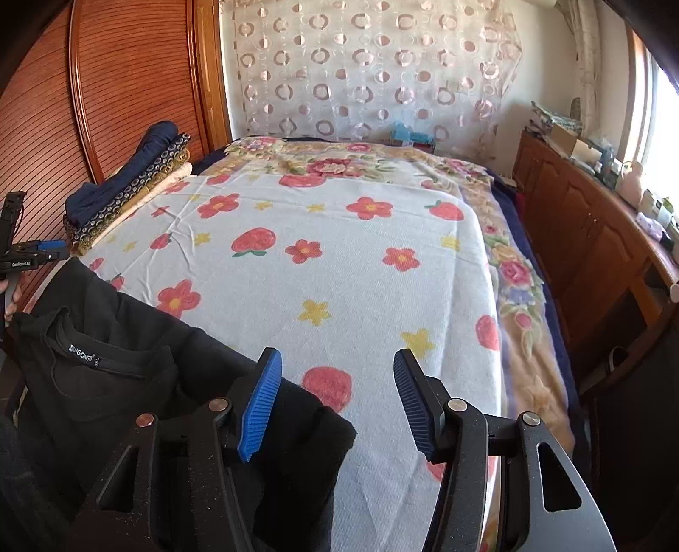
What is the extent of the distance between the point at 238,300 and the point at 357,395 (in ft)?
0.404

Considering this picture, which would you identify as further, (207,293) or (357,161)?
(357,161)

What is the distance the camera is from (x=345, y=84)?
1.489m

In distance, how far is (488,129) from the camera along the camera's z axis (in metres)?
1.418

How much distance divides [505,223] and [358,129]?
4.836 ft

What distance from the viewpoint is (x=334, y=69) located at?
1.405 meters

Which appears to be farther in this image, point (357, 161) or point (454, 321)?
point (357, 161)

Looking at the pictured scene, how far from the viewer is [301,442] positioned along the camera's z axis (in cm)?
11.2

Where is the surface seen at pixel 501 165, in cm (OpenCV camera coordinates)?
(126.3, -97.8, 159.1)

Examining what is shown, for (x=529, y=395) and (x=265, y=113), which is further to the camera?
(x=265, y=113)

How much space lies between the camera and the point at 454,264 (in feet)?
0.743

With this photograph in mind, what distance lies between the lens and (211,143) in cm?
118.3

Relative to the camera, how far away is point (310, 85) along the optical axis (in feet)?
5.041

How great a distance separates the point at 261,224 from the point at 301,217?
4.7 cm

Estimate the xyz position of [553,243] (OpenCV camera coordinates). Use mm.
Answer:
(1160, -256, 1061)

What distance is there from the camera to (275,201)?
1.049 feet

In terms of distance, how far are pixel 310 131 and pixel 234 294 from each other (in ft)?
6.865
